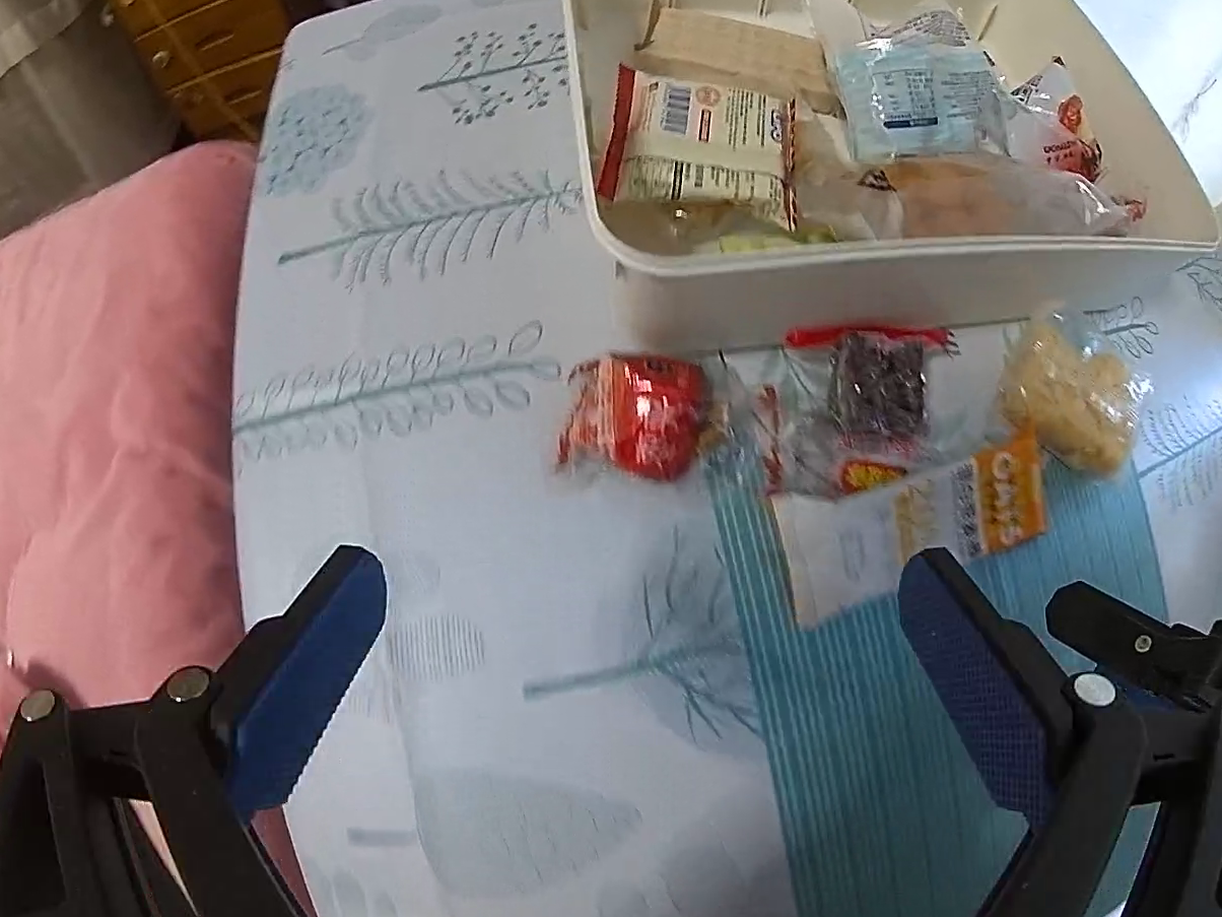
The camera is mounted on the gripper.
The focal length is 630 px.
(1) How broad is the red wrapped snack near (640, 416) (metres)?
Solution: The true width of the red wrapped snack near (640, 416) is 0.057 m.
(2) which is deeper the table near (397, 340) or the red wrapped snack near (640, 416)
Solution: When the table near (397, 340) and the red wrapped snack near (640, 416) are compared by camera distance, the farther is the table.
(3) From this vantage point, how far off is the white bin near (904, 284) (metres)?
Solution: Relative to the camera, the white bin near (904, 284) sits at a depth of 0.214 m.
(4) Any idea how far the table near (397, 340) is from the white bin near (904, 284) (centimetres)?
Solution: The estimated distance from the white bin near (904, 284) to the table near (397, 340) is 21.1 cm.
